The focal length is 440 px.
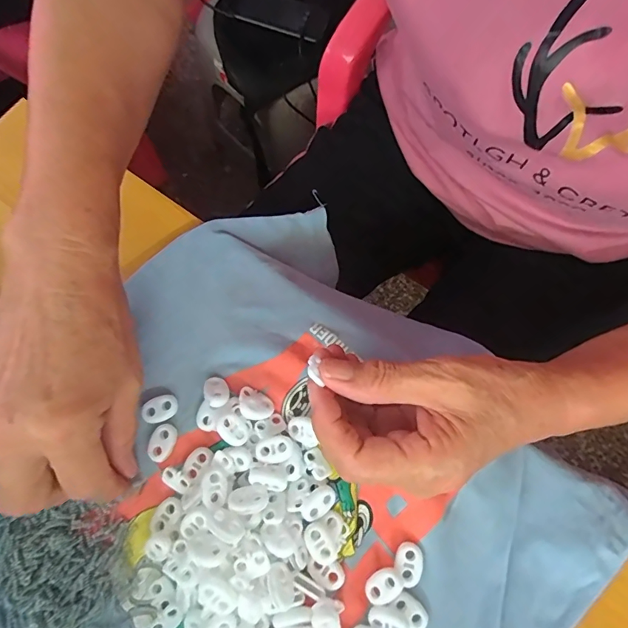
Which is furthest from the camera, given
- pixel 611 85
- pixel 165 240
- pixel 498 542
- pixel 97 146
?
pixel 165 240

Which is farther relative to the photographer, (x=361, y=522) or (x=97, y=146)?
(x=361, y=522)

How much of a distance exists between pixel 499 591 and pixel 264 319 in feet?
0.69

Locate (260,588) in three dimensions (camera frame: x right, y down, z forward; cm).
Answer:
(-2.8, 14.5, 23.1)

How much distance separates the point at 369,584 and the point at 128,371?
0.18 m

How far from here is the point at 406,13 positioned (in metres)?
0.22

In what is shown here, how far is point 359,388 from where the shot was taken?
0.22 m

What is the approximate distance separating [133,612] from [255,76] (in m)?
0.64

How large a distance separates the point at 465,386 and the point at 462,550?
0.11 m

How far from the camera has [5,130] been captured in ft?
1.12

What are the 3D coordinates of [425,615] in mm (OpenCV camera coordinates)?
(61, 166, 241)

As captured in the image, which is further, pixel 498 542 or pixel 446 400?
pixel 498 542

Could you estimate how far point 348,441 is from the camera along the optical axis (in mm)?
204

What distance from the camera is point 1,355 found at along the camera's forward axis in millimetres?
204

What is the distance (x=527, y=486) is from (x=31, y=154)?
1.088 feet

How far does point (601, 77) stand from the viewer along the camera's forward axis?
0.19m

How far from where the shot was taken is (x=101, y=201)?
22.2cm

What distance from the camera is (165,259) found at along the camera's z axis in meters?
0.30

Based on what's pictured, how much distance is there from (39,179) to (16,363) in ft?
0.30

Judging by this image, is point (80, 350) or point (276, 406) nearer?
point (80, 350)

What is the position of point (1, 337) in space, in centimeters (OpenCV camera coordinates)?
(-14.8, 1.1, 20.7)

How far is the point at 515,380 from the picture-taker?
22.2 centimetres

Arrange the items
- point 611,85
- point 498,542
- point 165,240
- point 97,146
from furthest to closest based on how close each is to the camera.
point 165,240 → point 498,542 → point 97,146 → point 611,85
